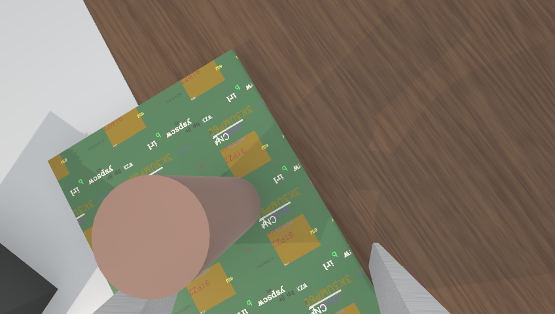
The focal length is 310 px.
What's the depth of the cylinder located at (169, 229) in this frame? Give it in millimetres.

77 millimetres

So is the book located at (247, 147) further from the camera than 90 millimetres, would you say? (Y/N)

Y

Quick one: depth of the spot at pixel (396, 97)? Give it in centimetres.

17.2 centimetres

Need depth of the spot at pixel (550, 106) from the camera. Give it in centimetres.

16.5 centimetres

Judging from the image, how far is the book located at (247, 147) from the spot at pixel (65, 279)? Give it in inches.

5.1 inches

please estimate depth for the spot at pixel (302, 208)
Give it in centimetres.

16.2 centimetres

